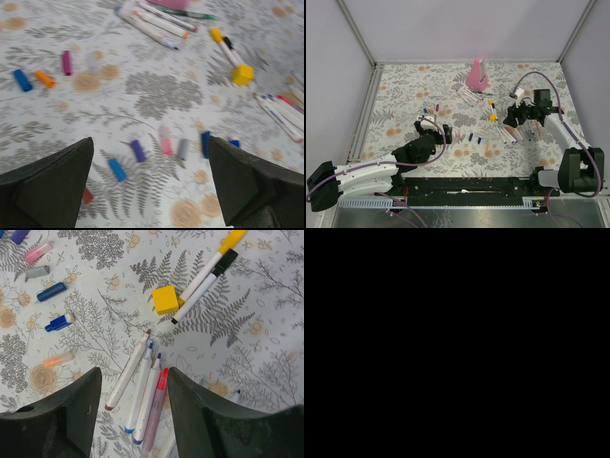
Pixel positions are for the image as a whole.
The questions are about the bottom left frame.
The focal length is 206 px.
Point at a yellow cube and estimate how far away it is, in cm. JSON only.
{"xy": [165, 299], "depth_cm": 22.8}
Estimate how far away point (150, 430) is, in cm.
24.3
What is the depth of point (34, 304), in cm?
29.0
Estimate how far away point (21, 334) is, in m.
0.293
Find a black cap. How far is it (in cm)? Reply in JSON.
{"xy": [226, 259], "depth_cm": 23.0}
